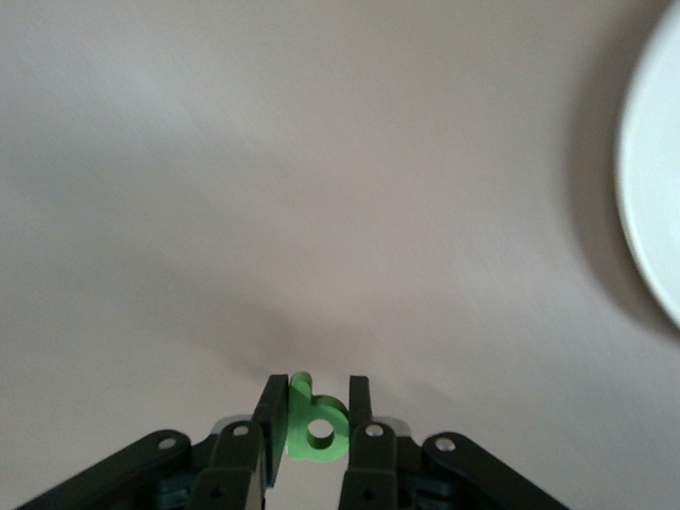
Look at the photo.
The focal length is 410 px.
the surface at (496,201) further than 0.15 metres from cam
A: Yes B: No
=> A
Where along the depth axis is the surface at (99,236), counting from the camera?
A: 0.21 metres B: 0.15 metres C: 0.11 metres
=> A
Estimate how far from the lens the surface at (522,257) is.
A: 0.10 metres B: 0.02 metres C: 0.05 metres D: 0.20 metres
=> D
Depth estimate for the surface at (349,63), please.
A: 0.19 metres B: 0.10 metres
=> A
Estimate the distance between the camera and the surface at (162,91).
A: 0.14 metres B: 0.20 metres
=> B
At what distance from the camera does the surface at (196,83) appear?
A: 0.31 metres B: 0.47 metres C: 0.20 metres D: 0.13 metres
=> C
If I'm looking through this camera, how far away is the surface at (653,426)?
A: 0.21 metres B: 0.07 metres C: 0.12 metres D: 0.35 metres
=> A
